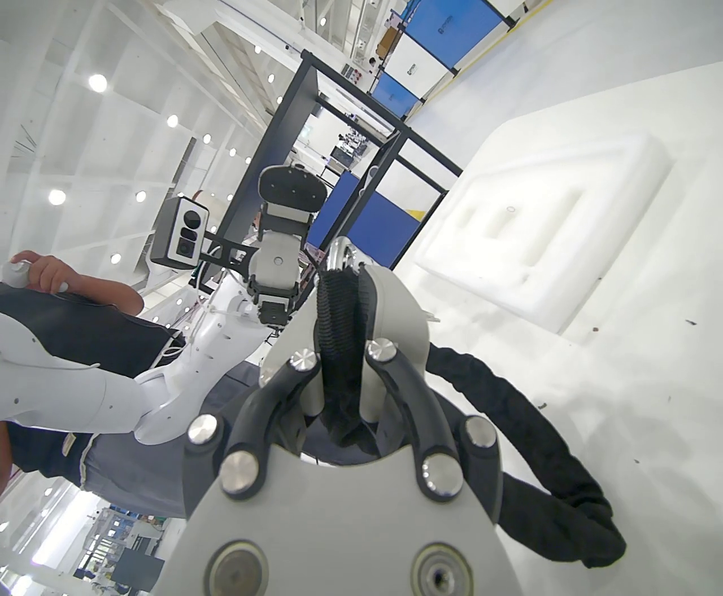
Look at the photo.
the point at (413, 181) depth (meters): 3.1
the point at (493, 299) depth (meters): 0.3
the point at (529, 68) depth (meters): 1.8
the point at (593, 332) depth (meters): 0.2
